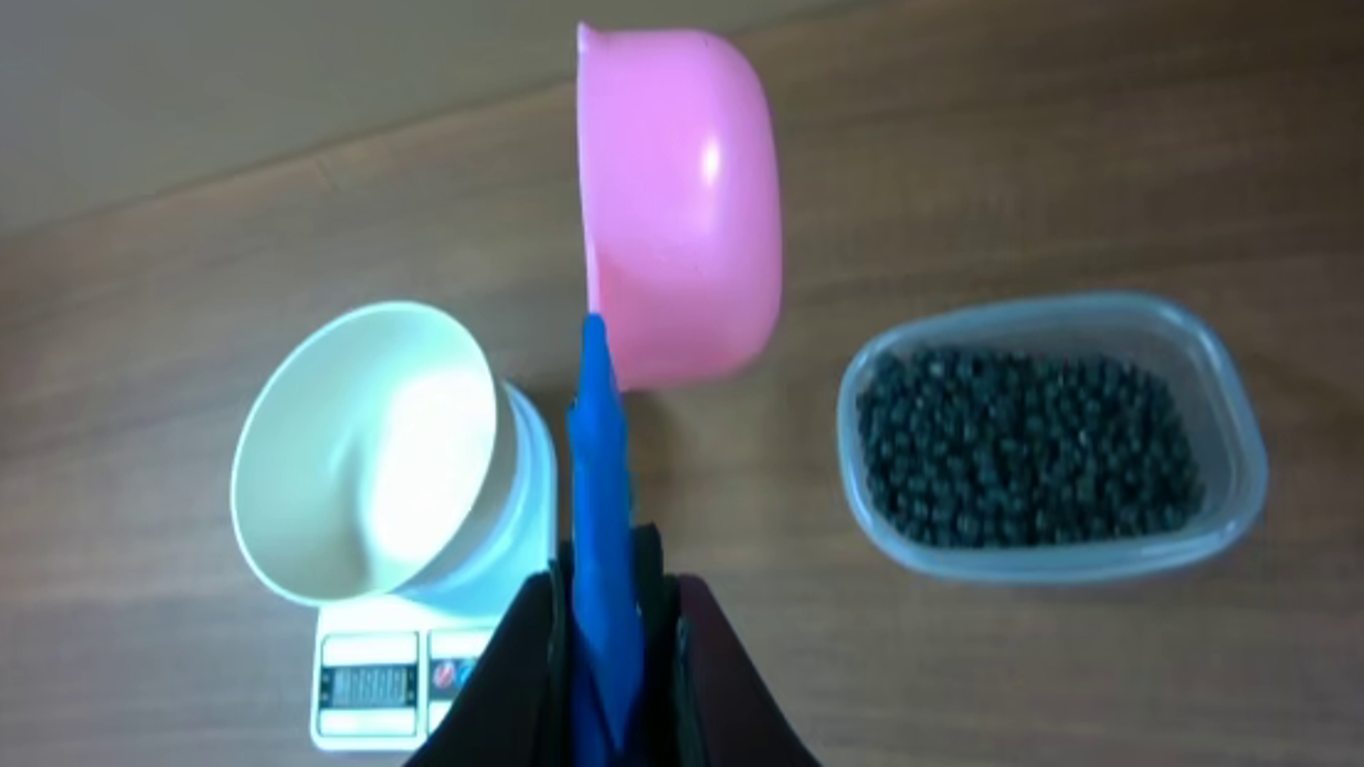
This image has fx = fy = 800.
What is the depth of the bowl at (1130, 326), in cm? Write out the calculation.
Real size ≈ 12.4 cm
Opposite edges: (1035, 299), (1067, 583)
Size in pixels = √((1067 - 1035)² + (583 - 299)²) = 286 px
Depth = focal length · real size / size in pixels = 800 · 12.4 / 286 = 34.7 cm
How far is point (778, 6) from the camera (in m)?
0.579
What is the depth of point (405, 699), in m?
0.446
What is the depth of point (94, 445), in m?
0.653
